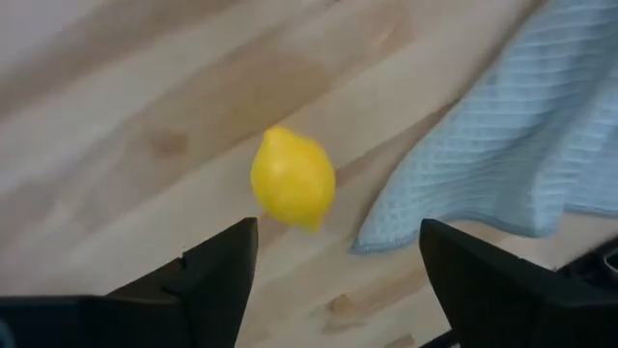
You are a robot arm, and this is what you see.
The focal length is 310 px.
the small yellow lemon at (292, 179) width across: 1.8 inches
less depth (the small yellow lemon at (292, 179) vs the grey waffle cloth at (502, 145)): the small yellow lemon
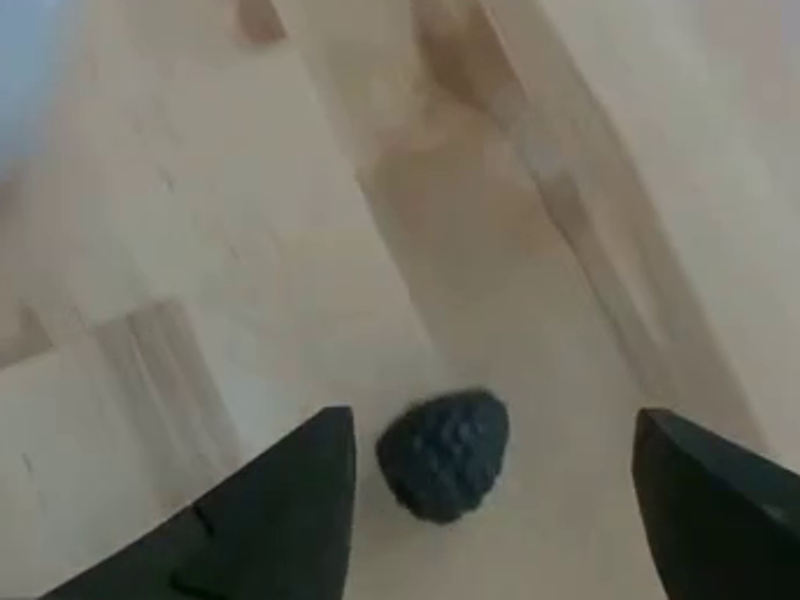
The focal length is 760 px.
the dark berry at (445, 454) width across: 1.0 inches
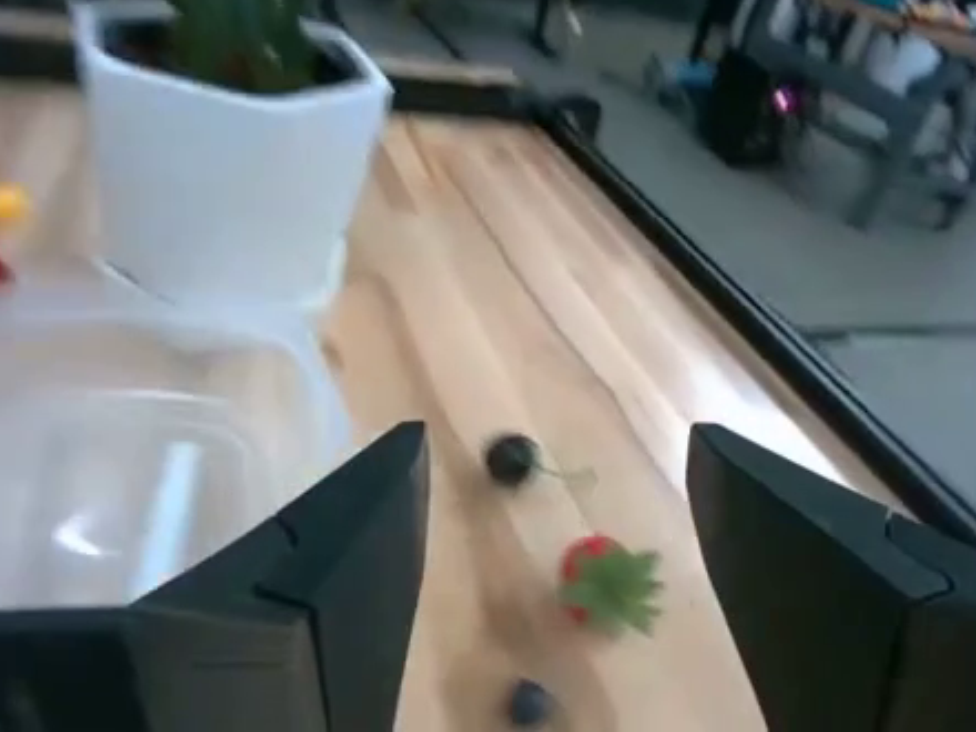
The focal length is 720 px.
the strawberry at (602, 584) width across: 1.6 inches
